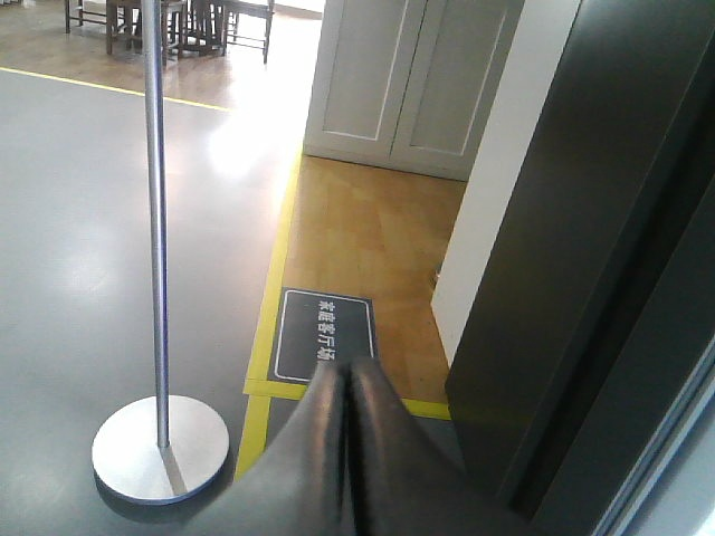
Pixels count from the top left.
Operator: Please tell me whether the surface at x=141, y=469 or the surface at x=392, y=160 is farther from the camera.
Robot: surface at x=392, y=160
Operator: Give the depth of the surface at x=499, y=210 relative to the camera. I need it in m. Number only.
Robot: 1.45
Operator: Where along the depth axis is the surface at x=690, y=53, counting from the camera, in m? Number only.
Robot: 0.73
